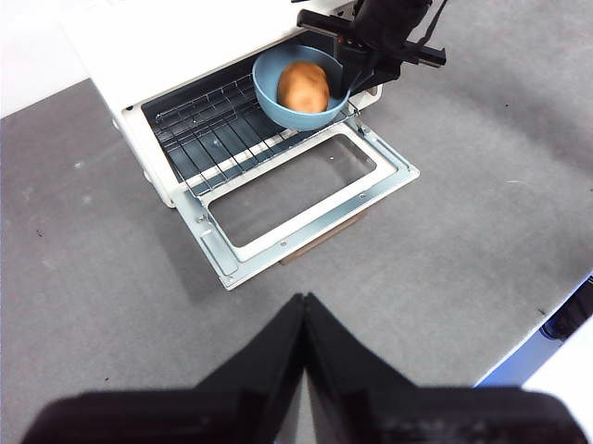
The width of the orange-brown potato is 61mm.
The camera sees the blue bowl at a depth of 538mm.
